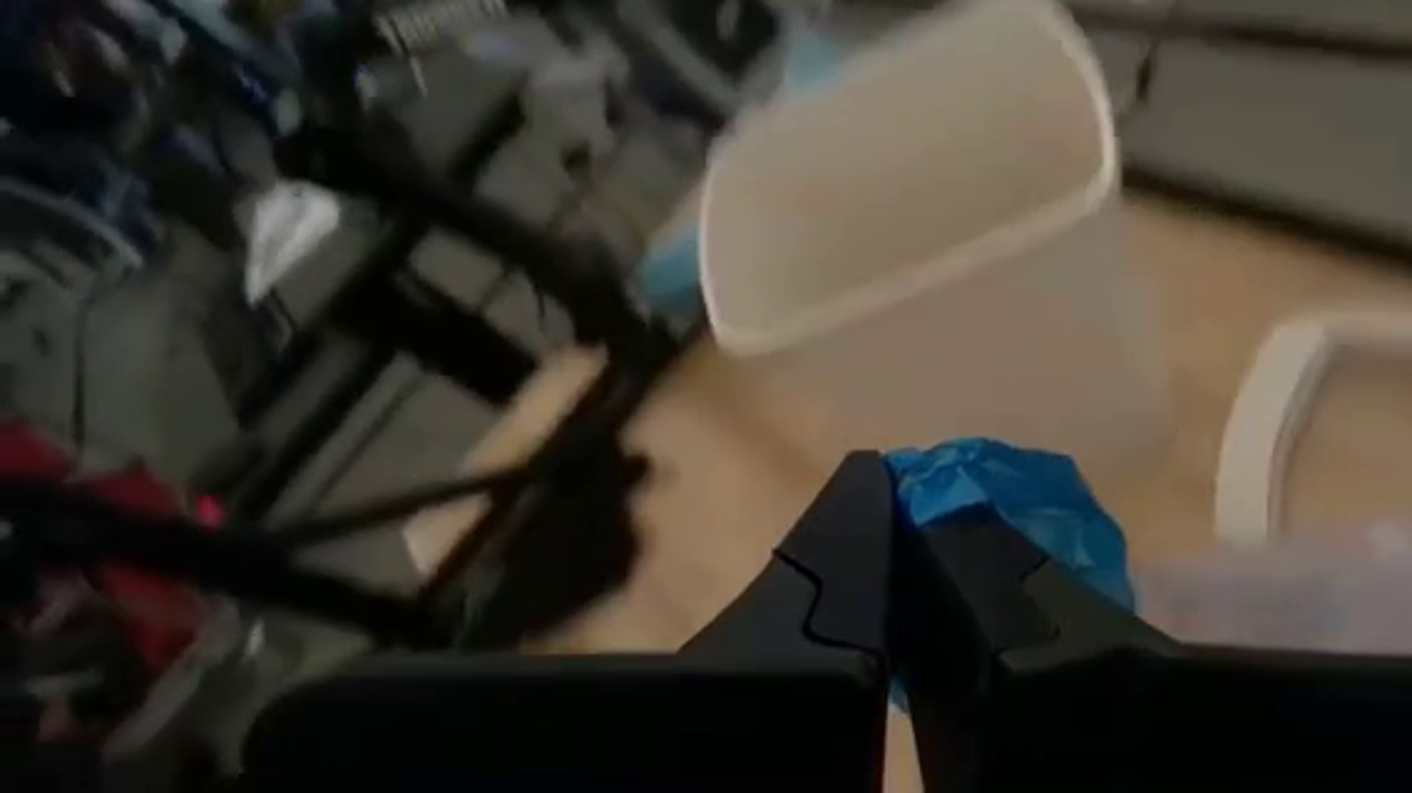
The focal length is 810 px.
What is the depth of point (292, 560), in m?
0.695
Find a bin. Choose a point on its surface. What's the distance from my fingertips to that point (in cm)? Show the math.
Where the fingertips would meet: pixel (880, 488), depth ≈ 10.9 cm
Bin: pixel (926, 284), depth ≈ 39.8 cm
Forward = object depth - fingertip depth = 39.8 - 10.9 = 28.9 cm
Right of the fingertips ≈ 5.1 cm
Down from the fingertips ≈ -5.1 cm
Distance = √(forward² + right² + down²) = √(28.9² + 5.1² + (-5.1)²) = 29.8 cm
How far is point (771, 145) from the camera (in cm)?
49.8
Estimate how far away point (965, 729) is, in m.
0.067
